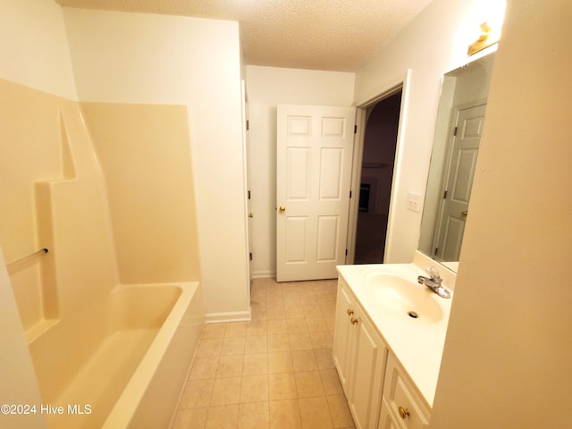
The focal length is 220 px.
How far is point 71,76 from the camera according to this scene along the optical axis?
4.79ft

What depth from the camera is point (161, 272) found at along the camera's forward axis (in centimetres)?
180

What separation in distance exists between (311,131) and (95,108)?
1.74 metres

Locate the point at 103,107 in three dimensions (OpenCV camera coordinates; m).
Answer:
(-1.25, -0.73, 1.52)

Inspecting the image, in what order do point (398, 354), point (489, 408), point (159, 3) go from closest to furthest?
point (489, 408)
point (398, 354)
point (159, 3)

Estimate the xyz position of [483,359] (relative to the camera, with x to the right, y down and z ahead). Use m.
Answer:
(0.35, 0.26, 0.40)

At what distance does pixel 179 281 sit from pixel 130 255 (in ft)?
1.39

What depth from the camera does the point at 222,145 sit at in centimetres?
168

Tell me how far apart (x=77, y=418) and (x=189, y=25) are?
2.37 m

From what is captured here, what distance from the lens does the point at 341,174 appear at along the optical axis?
2414mm

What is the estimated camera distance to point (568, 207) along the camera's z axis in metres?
0.29

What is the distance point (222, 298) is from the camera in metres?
1.94

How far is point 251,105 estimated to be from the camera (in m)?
2.31

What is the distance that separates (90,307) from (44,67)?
1.48 meters

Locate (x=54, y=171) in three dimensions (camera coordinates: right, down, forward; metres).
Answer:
(-1.38, -0.26, 1.33)

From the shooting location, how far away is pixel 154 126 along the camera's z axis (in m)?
1.58

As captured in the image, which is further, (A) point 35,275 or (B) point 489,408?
(A) point 35,275

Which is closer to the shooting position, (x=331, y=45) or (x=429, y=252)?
(x=429, y=252)

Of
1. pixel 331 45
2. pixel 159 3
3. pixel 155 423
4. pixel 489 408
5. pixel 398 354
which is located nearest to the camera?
pixel 489 408

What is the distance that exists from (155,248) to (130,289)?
1.24ft

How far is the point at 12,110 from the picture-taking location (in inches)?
43.2

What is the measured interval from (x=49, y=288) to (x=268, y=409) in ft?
4.62

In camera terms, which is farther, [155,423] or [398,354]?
[155,423]
